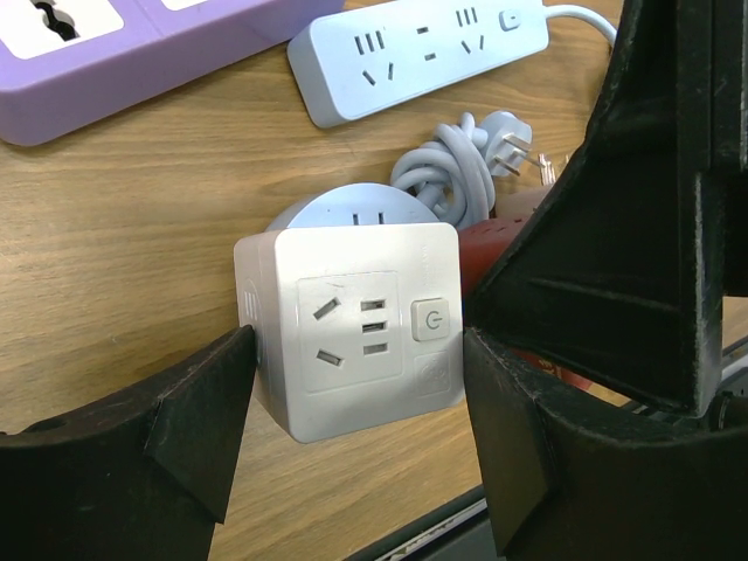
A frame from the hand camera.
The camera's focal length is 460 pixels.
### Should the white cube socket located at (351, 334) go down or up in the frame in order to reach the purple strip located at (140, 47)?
up

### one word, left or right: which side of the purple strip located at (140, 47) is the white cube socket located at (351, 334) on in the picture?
right

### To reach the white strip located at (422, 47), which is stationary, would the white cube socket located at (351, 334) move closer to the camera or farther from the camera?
farther

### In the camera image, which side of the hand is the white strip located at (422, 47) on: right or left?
right

